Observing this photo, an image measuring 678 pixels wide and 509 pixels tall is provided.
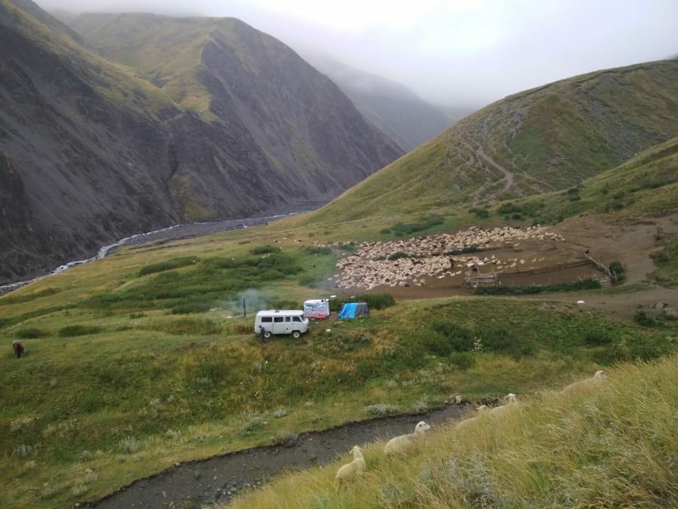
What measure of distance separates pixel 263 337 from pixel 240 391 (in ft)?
12.3

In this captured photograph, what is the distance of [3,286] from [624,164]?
97323mm

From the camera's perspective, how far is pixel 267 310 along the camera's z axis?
3116 cm

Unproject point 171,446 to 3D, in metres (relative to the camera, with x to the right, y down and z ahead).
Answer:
(-7.64, 8.75, 19.27)

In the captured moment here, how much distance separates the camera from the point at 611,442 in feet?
19.8

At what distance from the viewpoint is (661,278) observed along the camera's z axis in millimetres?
29734

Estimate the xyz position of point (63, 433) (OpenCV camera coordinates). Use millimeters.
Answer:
(-12904, 8368, 19844)

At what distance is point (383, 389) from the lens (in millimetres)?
22844

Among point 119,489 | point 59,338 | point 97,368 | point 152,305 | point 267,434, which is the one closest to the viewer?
point 119,489

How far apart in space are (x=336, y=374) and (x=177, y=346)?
32.1ft

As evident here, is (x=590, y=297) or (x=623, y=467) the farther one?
(x=590, y=297)

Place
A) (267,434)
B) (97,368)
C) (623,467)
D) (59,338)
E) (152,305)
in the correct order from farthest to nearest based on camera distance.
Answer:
(152,305), (59,338), (97,368), (267,434), (623,467)

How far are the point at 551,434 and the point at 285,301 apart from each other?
92.7 ft

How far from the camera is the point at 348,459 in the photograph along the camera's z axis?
12531mm

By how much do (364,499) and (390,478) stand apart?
0.81 metres

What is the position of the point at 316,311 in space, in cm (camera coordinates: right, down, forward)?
(-153, 382, 2852)

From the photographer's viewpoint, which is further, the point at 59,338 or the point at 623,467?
the point at 59,338

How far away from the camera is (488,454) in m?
7.21

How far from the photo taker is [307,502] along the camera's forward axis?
7.80 m

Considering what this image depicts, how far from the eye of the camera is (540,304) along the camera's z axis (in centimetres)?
2914

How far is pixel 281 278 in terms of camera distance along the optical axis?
146ft

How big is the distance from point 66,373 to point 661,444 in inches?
1031

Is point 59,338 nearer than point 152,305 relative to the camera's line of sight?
Yes
